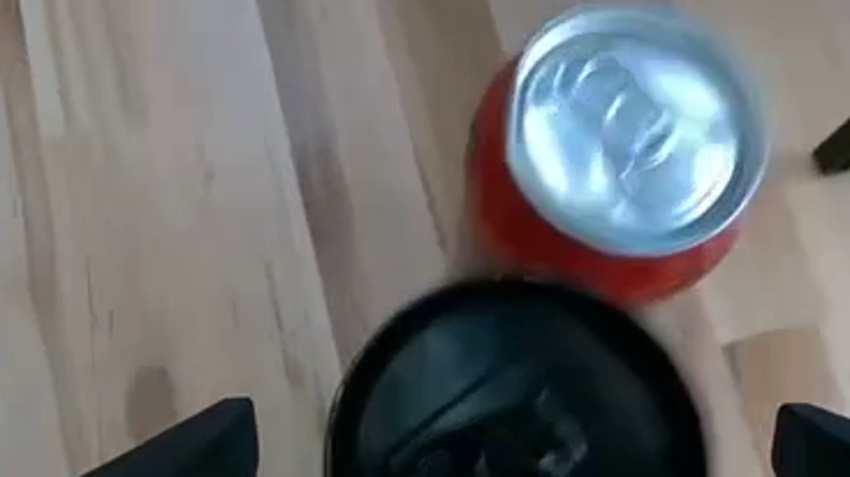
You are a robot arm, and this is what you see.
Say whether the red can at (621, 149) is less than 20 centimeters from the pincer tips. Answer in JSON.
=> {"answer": true}
